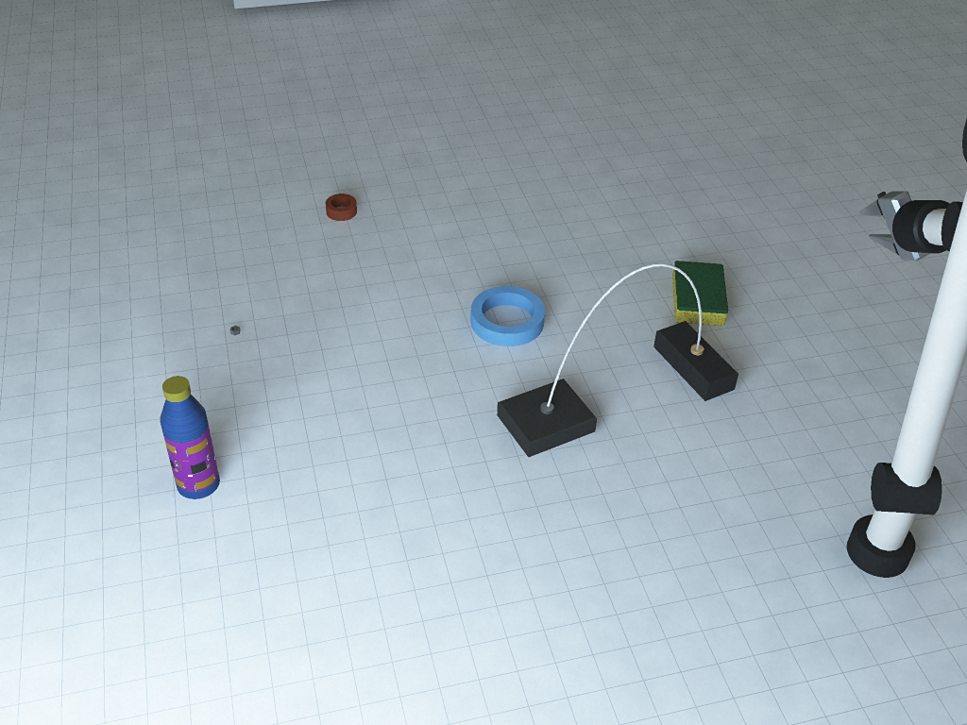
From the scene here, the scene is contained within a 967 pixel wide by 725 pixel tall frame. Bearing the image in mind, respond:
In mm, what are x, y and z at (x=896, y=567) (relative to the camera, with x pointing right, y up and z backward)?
(477, -237, -1274)

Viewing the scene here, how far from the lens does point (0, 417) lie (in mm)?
1443

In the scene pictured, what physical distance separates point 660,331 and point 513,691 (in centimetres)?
58.7

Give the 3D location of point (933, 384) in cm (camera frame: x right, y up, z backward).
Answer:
(46.7, -2.3, -114.4)

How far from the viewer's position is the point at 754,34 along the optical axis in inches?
90.47

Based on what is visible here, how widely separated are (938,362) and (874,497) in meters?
0.192

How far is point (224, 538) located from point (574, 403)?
1.561 ft

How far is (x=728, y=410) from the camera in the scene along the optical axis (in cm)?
148.7

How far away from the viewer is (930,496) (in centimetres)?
120.5

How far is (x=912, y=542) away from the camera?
1.286 meters

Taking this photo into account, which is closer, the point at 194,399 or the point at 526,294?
the point at 194,399

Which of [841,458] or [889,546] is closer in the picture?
[889,546]

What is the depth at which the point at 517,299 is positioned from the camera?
162.4cm

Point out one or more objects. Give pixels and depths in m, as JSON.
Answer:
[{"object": "bottle", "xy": [188, 441], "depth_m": 1.282}]

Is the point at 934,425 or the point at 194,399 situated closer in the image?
the point at 934,425

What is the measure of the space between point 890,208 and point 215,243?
3.262ft

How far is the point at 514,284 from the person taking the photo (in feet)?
5.486

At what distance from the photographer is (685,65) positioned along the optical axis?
7.190ft
